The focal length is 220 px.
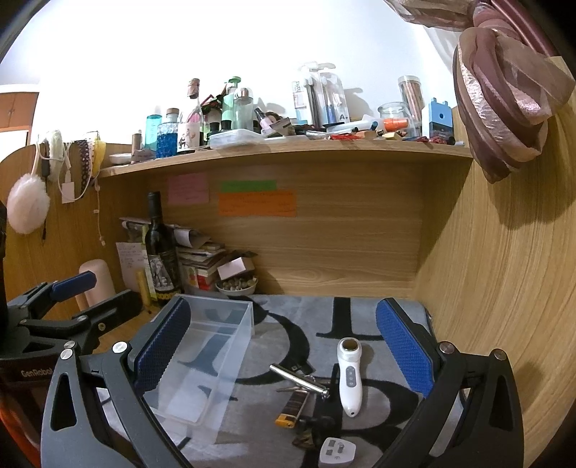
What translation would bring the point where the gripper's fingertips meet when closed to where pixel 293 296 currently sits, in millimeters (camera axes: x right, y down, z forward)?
(28, 107, 411)

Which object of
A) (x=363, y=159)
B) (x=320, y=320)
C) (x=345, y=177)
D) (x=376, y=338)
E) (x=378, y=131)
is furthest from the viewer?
(x=345, y=177)

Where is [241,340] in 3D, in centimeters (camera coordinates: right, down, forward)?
(-6.6, 16.4, 32.8)

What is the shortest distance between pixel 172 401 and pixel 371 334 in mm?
375

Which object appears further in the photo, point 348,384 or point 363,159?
point 363,159

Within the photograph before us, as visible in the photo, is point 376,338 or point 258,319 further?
point 258,319

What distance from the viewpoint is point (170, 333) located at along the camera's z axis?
8.4cm

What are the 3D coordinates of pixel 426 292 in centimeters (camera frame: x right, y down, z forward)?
(32.7, 12.1, 41.7)

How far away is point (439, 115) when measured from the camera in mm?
271

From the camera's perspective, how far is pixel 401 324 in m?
0.082

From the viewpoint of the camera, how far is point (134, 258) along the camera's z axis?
0.499 m

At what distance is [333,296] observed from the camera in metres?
0.567

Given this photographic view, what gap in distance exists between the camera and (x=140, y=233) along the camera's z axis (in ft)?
1.642

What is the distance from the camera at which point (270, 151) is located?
0.990 feet

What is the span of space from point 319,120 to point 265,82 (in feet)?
0.654

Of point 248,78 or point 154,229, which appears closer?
point 154,229

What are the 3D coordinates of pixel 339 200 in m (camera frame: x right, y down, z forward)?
(0.134, -0.091, 0.507)

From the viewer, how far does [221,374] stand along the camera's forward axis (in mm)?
229

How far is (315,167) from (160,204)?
362mm

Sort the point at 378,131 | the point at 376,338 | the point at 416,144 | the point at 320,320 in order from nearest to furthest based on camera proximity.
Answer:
the point at 416,144 < the point at 378,131 < the point at 376,338 < the point at 320,320

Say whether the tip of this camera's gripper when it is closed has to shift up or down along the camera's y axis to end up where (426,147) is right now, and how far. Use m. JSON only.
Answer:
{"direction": "up", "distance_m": 0.167}

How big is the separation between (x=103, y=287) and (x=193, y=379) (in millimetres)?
305

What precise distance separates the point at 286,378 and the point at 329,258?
1.062ft

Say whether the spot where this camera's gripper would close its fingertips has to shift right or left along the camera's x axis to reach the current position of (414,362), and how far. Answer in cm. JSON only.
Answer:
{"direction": "right", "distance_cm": 5.1}

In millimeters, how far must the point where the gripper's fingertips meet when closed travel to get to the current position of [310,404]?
233

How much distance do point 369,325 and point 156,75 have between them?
3.237 feet

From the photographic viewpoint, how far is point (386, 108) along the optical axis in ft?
1.102
